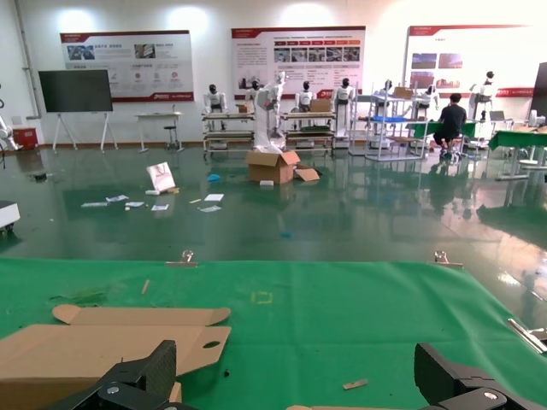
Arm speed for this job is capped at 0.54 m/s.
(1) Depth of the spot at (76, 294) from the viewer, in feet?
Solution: 2.1
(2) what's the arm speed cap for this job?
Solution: The arm speed is capped at 0.54 m/s.
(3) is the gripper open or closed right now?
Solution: The black jaws are wide apart, so it's open.
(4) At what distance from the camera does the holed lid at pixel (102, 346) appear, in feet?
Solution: 1.5
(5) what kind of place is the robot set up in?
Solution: It's a large indoor room like a robot lab or workshop, with a shiny green floor.
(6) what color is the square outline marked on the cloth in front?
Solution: Yellow
